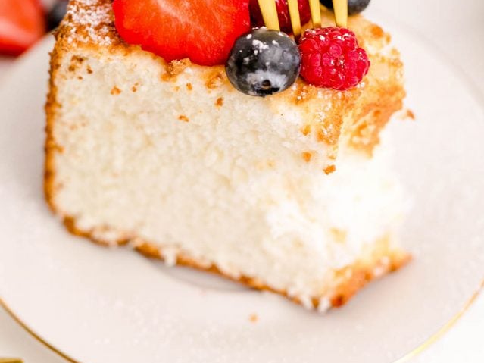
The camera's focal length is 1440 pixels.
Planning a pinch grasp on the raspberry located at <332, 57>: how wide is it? about 1.6 cm
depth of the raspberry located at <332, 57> about 31.3 cm
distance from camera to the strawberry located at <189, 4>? about 31.6 cm
